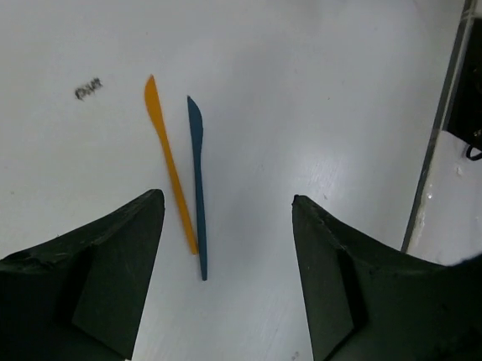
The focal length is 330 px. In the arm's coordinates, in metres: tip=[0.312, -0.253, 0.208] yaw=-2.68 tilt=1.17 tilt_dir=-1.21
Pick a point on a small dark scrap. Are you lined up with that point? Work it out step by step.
Small dark scrap: pixel (89, 87)
Where the gripper would land if lowered straight down: (191, 228)
Offset right in the image ~ -0.109 m
Offset up in the image ~ 0.136 m
Image right, in the arm's axes = (cos(yaw), sin(yaw)) = (cos(-2.68), sin(-2.68)) = (-0.895, -0.445)
Image up, in the arm's axes = (-sin(yaw), cos(yaw)) = (0.445, -0.895)
Move = offset right * image right + offset up * image up = -0.109 * (-0.895, -0.445) + 0.136 * (0.445, -0.895) = (0.158, -0.073) m
Goal = tip + move = (0.312, -0.253) + (0.158, -0.073) = (0.470, -0.326) m
Distance to move = sqrt(0.158**2 + (-0.073)**2) = 0.174 m
Lined up (within 0.02 m)? 0.174 >= 0.02, so no
